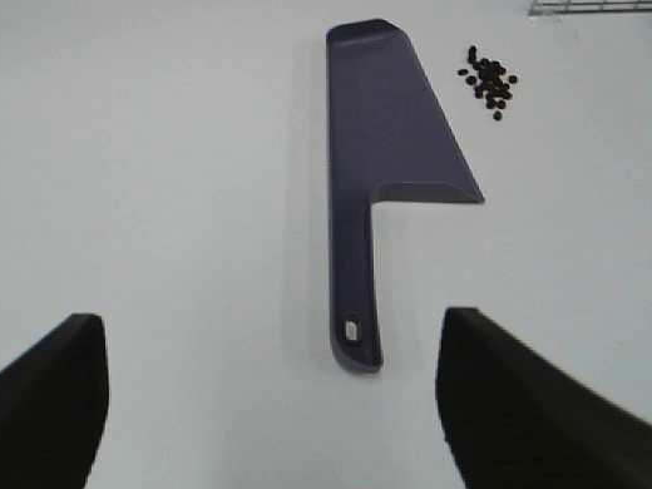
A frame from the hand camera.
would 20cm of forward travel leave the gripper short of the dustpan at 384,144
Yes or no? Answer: yes
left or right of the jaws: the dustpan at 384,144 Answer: Confirmed: right.
